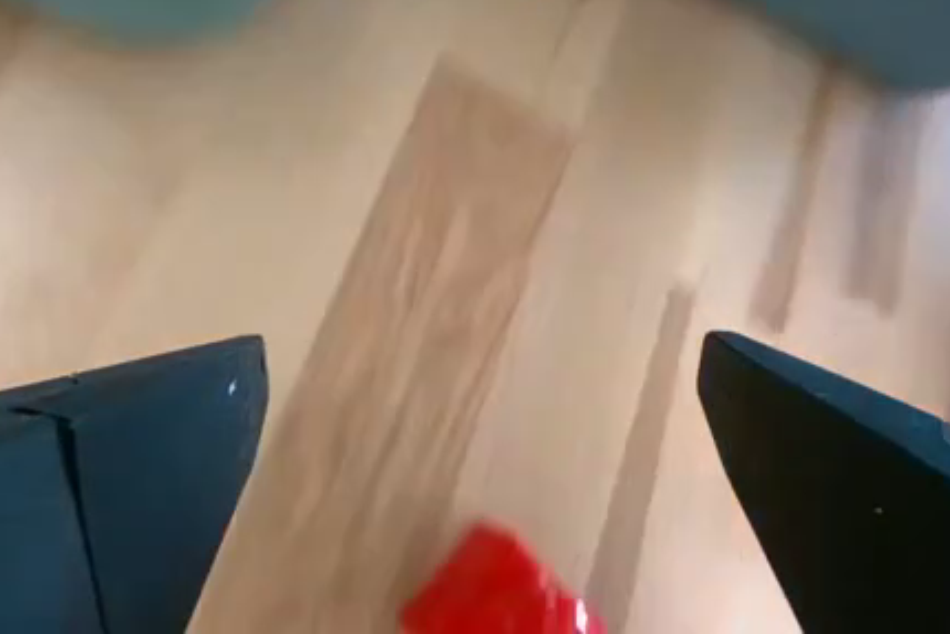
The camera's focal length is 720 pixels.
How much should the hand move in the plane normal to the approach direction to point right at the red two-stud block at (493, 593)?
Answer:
7 mm right and 80 mm down.
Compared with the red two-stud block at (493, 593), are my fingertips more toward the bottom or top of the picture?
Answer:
Top.
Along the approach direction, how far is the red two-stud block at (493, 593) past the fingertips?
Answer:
33 mm.
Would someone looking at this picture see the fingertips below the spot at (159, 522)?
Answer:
No.
